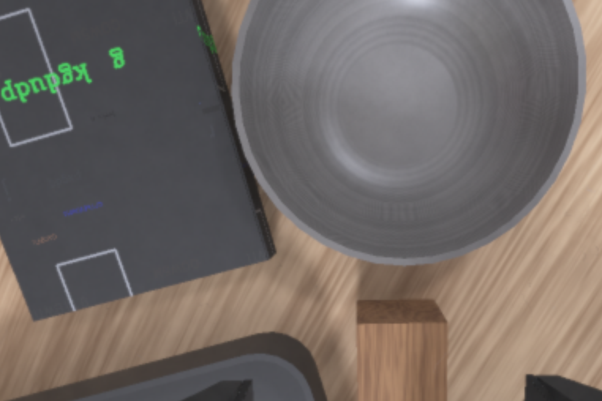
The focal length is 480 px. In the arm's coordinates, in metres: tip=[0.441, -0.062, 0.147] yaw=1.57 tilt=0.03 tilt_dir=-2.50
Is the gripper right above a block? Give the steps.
Block: at (402, 354)
Going straight down, the gripper lands at: (374, 292)
Offset right in the picture ≈ 0.010 m
Offset up in the picture ≈ -0.018 m
Picture right, in the arm's axes = (cos(yaw), sin(yaw)) = (cos(1.57), sin(1.57)) = (0.001, 1.000)
Picture up, in the arm's axes = (-sin(yaw), cos(yaw)) = (-1.000, 0.001)
Move = offset right * picture right + offset up * picture up = 0.010 * (0.001, 1.000) + (-0.018) * (-1.000, 0.001) = (0.018, 0.010) m
New position = tip + move = (0.441, -0.062) + (0.018, 0.010) = (0.459, -0.052) m
Distance to move = sqrt(0.018^2 + 0.010^2) = 0.021 m
Lined up (within 0.02 m)? 0.021 >= 0.02, so no
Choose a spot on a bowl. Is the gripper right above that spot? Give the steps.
Bowl: at (408, 79)
Going straight down, the gripper lands at: (374, 292)
Offset right in the picture ≈ 0.017 m
Offset up in the picture ≈ 0.104 m
Picture right, in the arm's axes = (cos(yaw), sin(yaw)) = (cos(1.57), sin(1.57)) = (0.001, 1.000)
Picture up, in the arm's axes = (-sin(yaw), cos(yaw)) = (-1.000, 0.001)
Move = offset right * picture right + offset up * picture up = 0.017 * (0.001, 1.000) + 0.104 * (-1.000, 0.001) = (-0.104, 0.017) m
New position = tip + move = (0.441, -0.062) + (-0.104, 0.017) = (0.337, -0.045) m
Distance to move = sqrt((-0.104)^2 + 0.017^2) = 0.105 m
Lined up (within 0.02 m)? 0.105 >= 0.02, so no
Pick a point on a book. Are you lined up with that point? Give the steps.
Book: at (86, 86)
Going straight down, the gripper lands at: (374, 292)
Offset right in the picture ≈ -0.128 m
Offset up in the picture ≈ 0.102 m
Picture right, in the arm's axes = (cos(yaw), sin(yaw)) = (cos(1.57), sin(1.57)) = (0.001, 1.000)
Picture up, in the arm's axes = (-sin(yaw), cos(yaw)) = (-1.000, 0.001)
Move = offset right * picture right + offset up * picture up = -0.128 * (0.001, 1.000) + 0.102 * (-1.000, 0.001) = (-0.102, -0.128) m
New position = tip + move = (0.441, -0.062) + (-0.102, -0.128) = (0.339, -0.190) m
Distance to move = sqrt((-0.102)^2 + (-0.128)^2) = 0.164 m
Lined up (within 0.02 m)? 0.164 >= 0.02, so no
